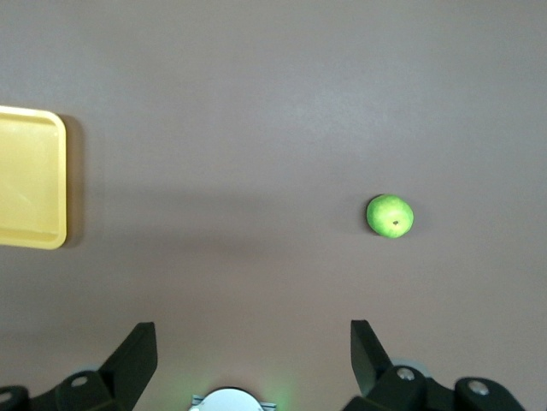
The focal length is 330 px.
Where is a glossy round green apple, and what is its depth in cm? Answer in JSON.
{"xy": [390, 216], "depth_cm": 57.8}
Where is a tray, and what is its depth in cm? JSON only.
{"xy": [32, 134], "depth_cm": 63.2}
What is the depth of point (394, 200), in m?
0.590
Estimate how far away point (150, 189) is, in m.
0.648
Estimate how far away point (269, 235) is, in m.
0.659
